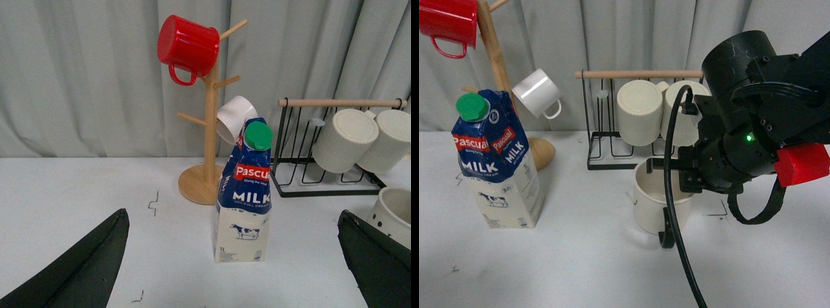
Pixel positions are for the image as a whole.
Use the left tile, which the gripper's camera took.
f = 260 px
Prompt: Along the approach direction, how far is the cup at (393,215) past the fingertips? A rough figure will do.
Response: 18 cm.

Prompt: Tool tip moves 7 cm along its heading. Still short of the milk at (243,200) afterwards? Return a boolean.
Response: True

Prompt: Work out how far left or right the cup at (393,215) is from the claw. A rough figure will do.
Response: Right 25 cm.

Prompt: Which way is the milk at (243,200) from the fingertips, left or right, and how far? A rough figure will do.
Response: Right 4 cm.

